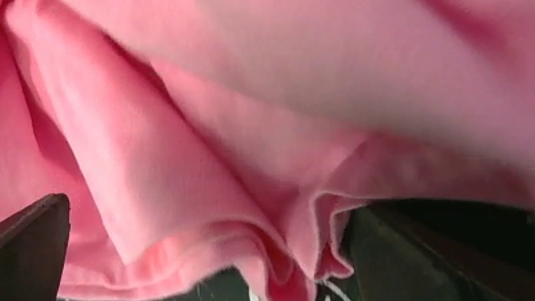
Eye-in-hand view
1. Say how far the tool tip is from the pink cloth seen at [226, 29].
about 6.7 cm
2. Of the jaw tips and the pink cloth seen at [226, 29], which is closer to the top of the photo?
the pink cloth seen at [226, 29]
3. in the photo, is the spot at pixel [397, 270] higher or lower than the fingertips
lower
